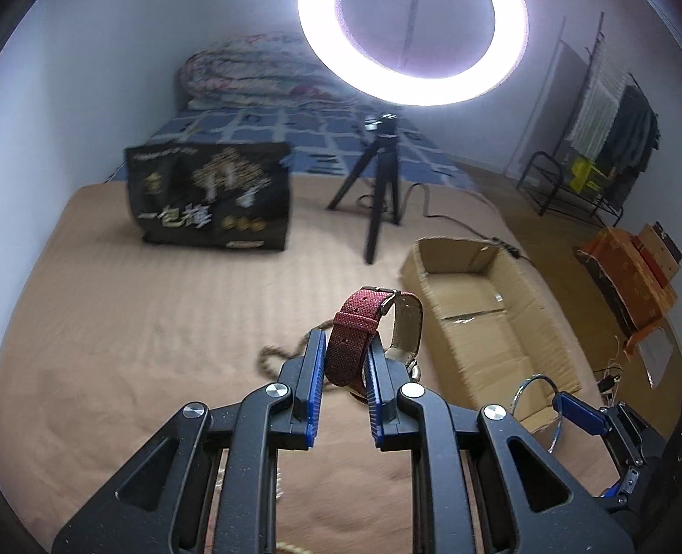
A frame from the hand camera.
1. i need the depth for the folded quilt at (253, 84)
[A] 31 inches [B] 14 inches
A
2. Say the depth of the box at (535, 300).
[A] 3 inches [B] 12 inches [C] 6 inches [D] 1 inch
B
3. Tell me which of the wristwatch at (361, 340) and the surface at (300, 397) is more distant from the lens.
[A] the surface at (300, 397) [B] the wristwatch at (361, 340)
B
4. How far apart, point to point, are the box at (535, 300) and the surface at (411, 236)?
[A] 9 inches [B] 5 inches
A
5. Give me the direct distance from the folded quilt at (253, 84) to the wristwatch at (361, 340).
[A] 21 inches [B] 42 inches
B
